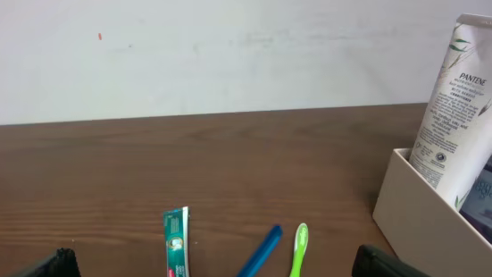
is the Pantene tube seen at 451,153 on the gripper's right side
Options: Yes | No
Yes
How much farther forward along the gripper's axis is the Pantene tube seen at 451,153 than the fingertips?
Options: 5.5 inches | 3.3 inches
5.5 inches
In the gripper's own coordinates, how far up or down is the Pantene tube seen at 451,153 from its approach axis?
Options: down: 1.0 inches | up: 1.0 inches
down: 1.0 inches
